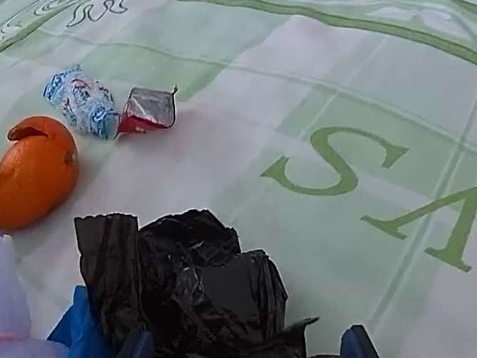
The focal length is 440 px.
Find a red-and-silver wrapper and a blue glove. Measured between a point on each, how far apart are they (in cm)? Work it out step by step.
Red-and-silver wrapper: pixel (149, 110), depth ≈ 21.0 cm
Blue glove: pixel (81, 337), depth ≈ 12.0 cm
Difference in the image plane ≈ 9.0 cm
Depth difference = 21.0 − 12.0 = 9.0 cm
Total distance = √(difference in the image plane² + depth difference²) = √(9.0² + 9.0²) = 12.7 cm
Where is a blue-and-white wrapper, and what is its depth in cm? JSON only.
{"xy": [79, 105], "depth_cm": 23.2}
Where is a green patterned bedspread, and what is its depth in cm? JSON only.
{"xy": [390, 59], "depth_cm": 25.0}
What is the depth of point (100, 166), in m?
0.21
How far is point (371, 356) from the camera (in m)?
0.10
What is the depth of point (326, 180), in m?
0.19
